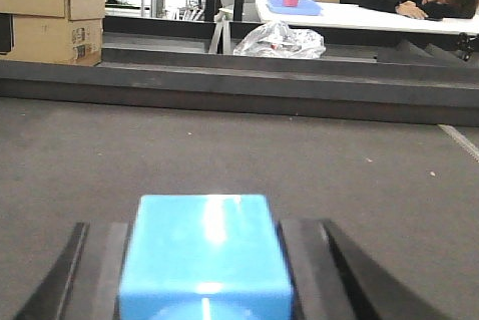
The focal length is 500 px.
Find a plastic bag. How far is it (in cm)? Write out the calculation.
Pixel: (282, 42)
Endpoints: (243, 38), (323, 41)
Size in pixels = √((323 − 243)² + (41 − 38)²) = 80 px
True size ≈ 25.3 cm
Depth = focal length × true size / size in pixels = 500 × 25.3 / 80 = 158.1 cm
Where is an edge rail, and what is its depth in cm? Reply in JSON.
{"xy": [282, 90], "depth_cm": 91.4}
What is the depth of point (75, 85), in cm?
93.9
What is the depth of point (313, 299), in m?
0.085
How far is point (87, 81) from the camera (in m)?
0.929
